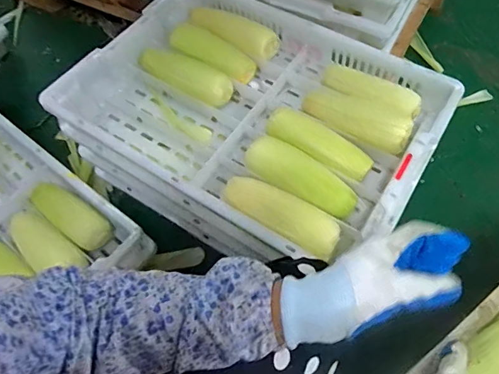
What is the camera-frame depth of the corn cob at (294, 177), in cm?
64.1
